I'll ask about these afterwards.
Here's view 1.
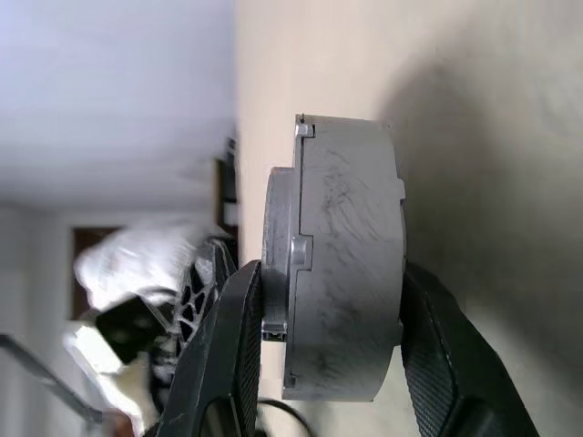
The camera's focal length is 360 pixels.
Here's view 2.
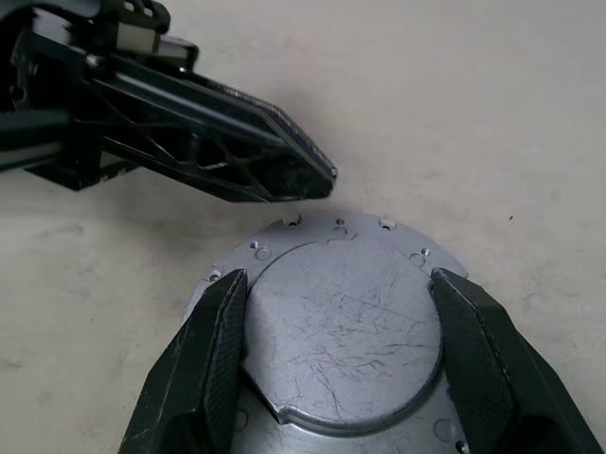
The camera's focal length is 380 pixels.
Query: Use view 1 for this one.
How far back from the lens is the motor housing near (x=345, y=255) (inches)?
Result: 3
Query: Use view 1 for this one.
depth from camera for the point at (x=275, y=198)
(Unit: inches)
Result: 4
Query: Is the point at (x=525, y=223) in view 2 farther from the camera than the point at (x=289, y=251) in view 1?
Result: Yep.
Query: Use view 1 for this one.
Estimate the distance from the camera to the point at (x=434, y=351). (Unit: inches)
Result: 3
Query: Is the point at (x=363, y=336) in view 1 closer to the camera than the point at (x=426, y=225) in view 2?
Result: Yep.
